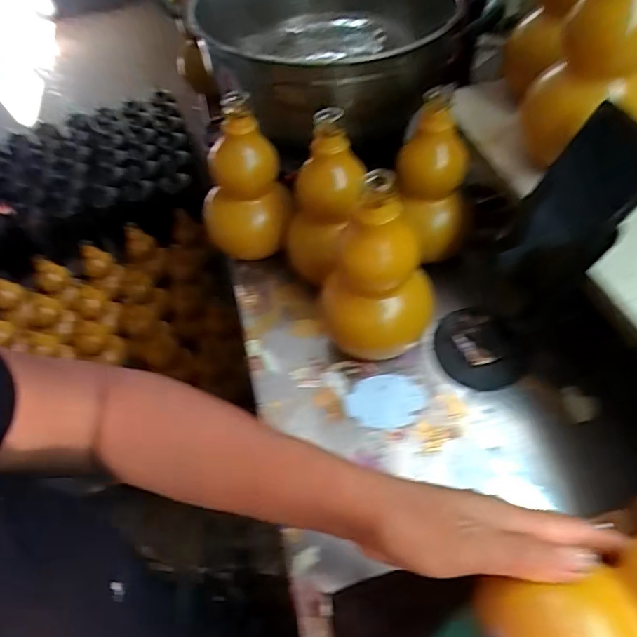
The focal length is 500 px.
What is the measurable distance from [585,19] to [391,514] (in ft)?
1.224

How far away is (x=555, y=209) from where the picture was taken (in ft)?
1.264

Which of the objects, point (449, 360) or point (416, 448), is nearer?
point (416, 448)

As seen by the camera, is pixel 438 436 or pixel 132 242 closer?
pixel 438 436

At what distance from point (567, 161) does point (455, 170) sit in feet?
0.415

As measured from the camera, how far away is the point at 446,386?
1.514 ft

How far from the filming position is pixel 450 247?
1.740ft

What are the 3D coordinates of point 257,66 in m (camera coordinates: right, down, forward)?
(-0.059, -0.241, 0.479)

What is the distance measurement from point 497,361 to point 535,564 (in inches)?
9.60

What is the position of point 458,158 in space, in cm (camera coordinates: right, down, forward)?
(13.4, -15.3, 48.0)

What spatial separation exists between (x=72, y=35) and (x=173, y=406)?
2.348 m

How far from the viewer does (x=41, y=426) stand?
0.307 metres

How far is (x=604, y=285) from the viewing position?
1.159 ft

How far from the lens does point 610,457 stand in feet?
1.337

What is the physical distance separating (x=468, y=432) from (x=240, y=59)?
0.408 meters

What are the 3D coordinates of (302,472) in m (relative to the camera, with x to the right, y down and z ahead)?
(-0.009, 0.092, 0.300)

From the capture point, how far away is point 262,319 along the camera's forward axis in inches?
20.68

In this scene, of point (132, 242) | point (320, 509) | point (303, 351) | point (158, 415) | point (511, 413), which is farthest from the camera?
point (132, 242)

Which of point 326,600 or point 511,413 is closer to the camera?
point 326,600

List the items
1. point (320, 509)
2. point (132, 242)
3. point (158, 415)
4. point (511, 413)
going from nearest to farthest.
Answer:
point (320, 509) < point (158, 415) < point (511, 413) < point (132, 242)

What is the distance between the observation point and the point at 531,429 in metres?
0.431

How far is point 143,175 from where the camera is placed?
1265 mm

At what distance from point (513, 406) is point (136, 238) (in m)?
0.962
